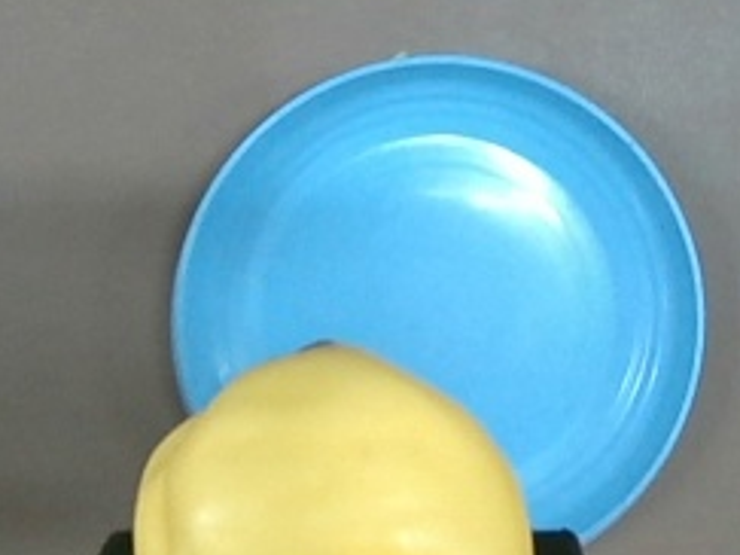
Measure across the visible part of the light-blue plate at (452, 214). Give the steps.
Actual size ≈ 19.4 cm
Opposite edges: (209, 189), (703, 355)
Apparent size = √((703 − 209)² + (355 − 189)²) = 521 px
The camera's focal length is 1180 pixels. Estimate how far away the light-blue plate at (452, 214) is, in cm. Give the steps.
Depth = focal length × actual size ÷ apparent size = 1180 × 19.4 ÷ 521 = 43.9 cm
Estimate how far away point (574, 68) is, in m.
0.457
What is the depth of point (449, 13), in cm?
45.8
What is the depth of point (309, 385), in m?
0.142
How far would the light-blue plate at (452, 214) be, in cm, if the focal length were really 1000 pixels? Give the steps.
Depth = focal length × actual size ÷ apparent size = 1000 × 19.4 ÷ 521 = 37.2 cm
